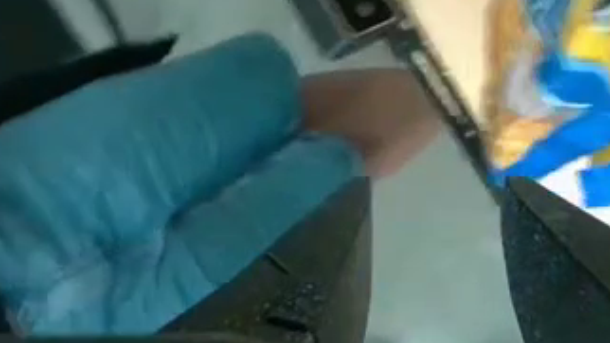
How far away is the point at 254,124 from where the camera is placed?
0.886 m

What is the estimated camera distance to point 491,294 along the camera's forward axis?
4.979 feet

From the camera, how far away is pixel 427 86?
1.169ft

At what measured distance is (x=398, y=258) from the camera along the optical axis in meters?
1.700

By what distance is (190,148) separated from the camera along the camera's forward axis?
2.645ft

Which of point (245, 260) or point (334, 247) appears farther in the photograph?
point (245, 260)

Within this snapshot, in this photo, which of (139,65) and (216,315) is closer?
(216,315)

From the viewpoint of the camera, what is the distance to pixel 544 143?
0.588ft

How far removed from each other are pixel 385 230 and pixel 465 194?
0.308 metres

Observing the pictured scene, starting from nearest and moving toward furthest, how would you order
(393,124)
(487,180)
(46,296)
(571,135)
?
(571,135), (487,180), (46,296), (393,124)

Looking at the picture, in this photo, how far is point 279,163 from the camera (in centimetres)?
88.6

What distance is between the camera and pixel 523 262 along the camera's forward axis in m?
0.089

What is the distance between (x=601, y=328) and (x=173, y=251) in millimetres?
705

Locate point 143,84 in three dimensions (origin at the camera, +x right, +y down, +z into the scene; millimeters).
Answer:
(-206, -115, 828)

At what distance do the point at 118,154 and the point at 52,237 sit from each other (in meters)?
0.118

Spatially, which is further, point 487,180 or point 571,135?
point 487,180

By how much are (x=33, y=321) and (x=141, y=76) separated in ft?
1.087

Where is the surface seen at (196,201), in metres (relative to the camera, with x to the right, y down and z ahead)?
(-0.134, 0.036, 0.815)

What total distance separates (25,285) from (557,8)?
0.626 meters

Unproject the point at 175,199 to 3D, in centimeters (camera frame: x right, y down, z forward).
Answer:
(-15.3, 3.2, 78.4)

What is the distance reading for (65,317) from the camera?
26.19 inches

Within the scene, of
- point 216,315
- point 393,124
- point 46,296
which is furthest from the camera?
point 393,124

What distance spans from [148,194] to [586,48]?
2.177ft
